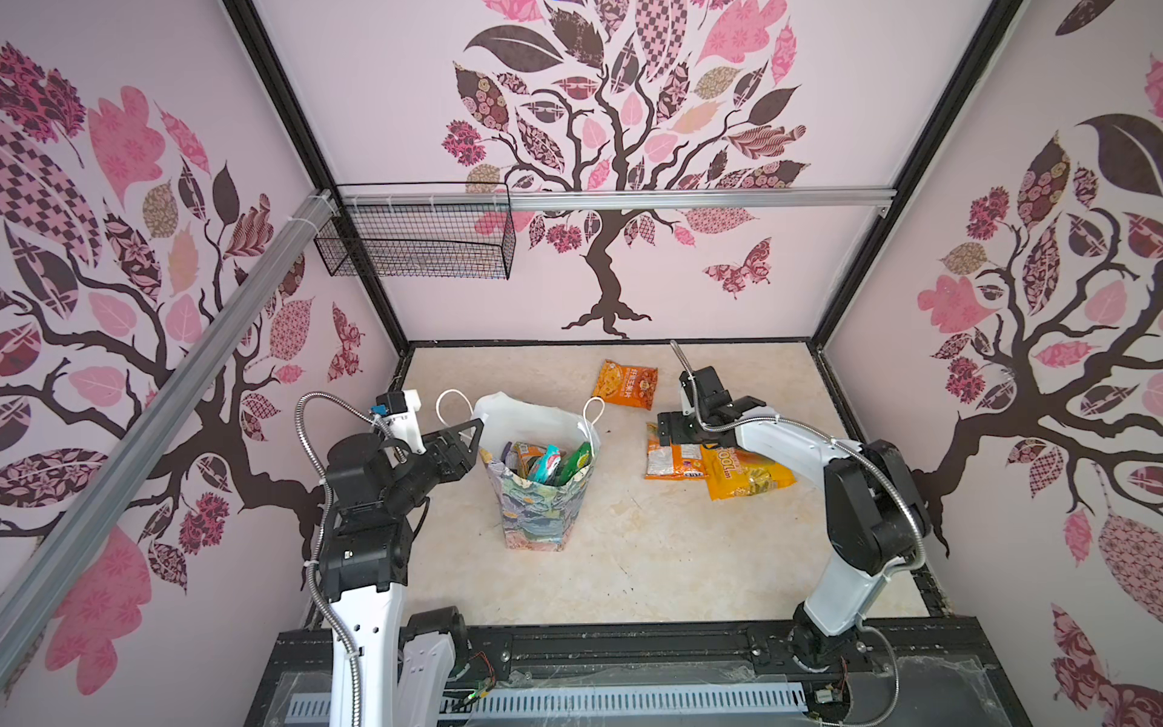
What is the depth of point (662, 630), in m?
0.787
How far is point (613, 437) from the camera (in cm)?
105.3
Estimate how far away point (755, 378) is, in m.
1.157
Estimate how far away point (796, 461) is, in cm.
58.2
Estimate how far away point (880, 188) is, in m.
0.950
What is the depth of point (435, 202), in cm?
92.0
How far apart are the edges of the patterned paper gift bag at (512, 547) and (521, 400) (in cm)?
29.2
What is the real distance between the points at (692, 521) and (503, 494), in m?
0.416
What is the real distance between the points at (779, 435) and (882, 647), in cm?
44.6
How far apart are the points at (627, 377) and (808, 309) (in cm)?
56.4
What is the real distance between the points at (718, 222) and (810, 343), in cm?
49.4
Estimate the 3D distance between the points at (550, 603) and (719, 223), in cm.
89.0
